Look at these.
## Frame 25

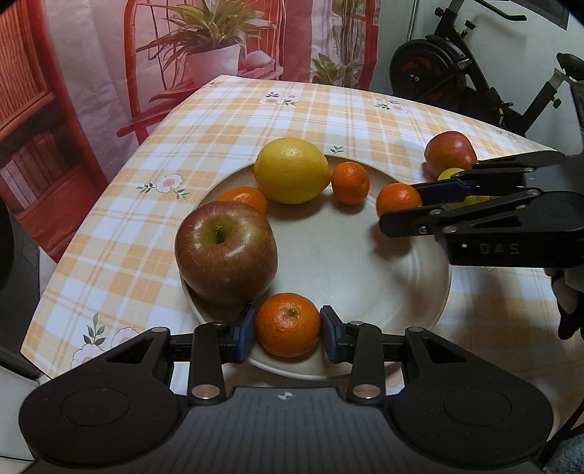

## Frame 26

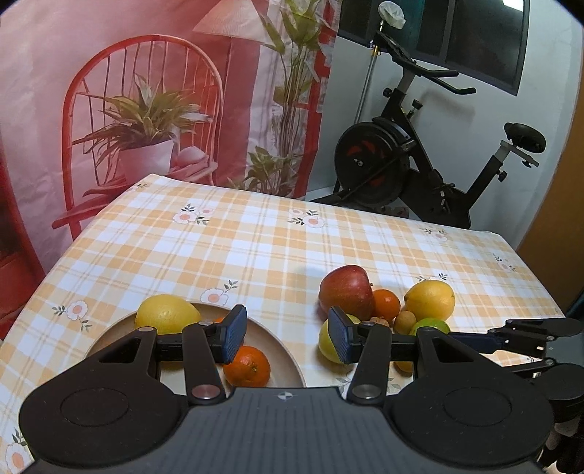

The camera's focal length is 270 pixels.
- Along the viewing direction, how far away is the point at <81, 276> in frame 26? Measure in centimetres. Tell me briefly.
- Roughly 27.6 centimetres.
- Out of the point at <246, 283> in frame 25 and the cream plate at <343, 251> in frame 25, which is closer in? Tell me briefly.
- Should be the point at <246, 283> in frame 25.
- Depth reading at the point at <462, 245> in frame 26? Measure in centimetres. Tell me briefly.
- Roughly 47.8 centimetres from the viewpoint.
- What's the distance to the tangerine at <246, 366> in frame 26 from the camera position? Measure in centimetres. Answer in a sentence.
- That's 19.7 centimetres.
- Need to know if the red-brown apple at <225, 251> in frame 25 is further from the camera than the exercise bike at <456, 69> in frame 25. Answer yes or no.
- no
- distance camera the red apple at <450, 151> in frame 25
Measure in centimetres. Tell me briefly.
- Approximately 22.9 centimetres.
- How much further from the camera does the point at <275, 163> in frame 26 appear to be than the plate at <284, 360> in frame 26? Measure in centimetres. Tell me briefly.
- About 69.1 centimetres.
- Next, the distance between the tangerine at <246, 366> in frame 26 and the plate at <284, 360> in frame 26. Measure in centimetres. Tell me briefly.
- Roughly 4.0 centimetres in a straight line.
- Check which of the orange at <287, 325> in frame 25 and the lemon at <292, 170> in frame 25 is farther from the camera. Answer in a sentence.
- The lemon is more distant.
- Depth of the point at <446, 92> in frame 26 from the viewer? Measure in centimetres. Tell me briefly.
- Somewhere near 112.1 centimetres.
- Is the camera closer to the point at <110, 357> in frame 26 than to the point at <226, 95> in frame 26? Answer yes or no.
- yes
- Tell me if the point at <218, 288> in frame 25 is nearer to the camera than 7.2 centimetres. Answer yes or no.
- no
